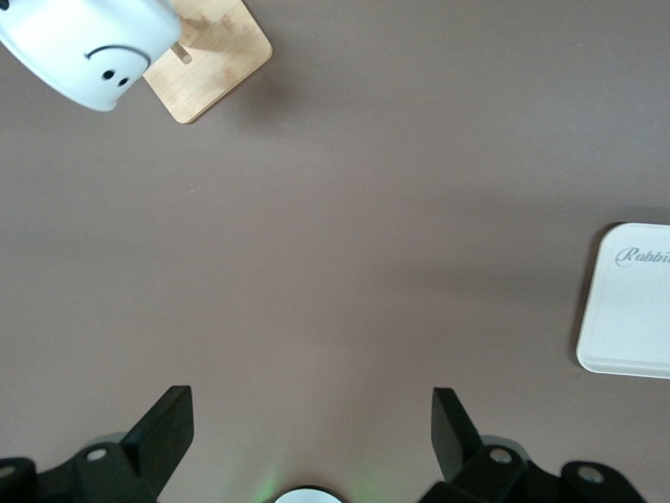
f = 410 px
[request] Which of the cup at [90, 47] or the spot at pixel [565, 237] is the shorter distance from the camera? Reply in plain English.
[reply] The cup at [90, 47] is in front.
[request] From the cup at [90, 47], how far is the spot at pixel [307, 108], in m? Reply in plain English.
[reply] Straight line: 0.303 m.
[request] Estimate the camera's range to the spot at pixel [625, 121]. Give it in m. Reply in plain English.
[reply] About 0.509 m.
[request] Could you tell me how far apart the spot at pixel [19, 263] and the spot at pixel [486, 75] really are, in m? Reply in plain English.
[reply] Approximately 0.729 m.
